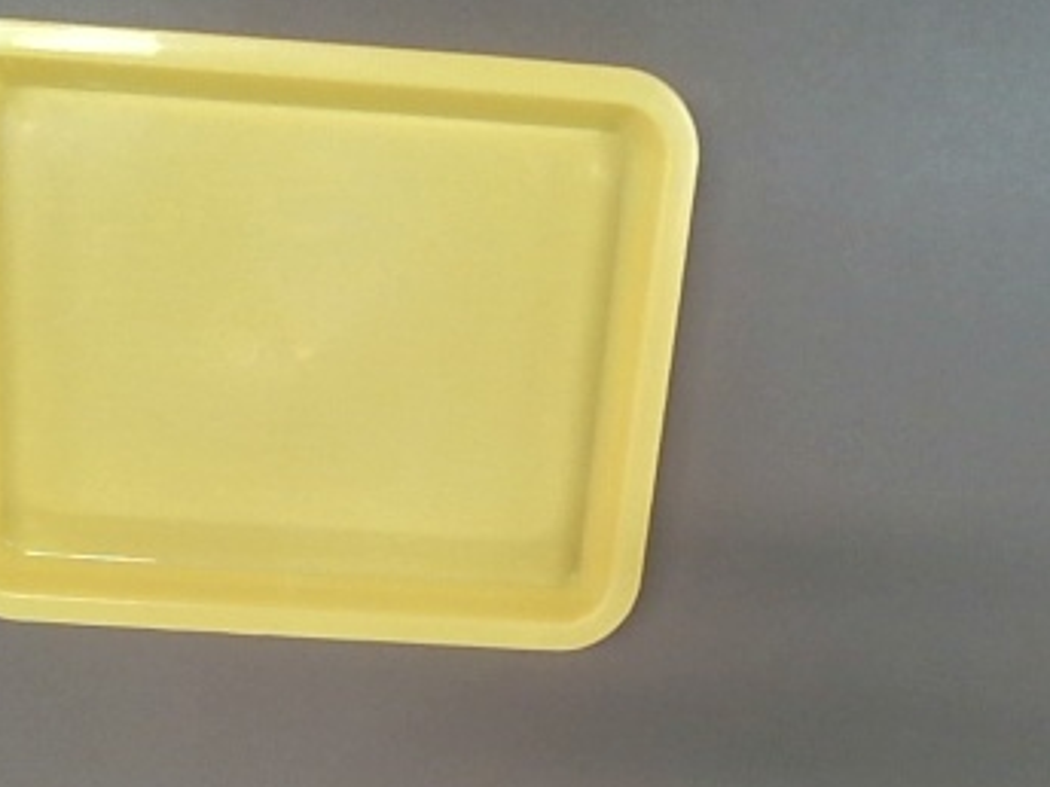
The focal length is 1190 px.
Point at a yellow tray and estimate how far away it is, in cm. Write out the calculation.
Location: (312, 334)
Edges: (271, 636), (315, 43)
Span in the image = √((315 - 271)² + (636 - 43)²) = 595 px
Actual span ≈ 26.7 cm
Distance from the camera = focal length × actual span / span in the image = 1190 × 26.7 / 595 = 53.4 cm
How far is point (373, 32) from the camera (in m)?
0.52
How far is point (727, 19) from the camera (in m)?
0.52
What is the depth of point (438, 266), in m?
0.55
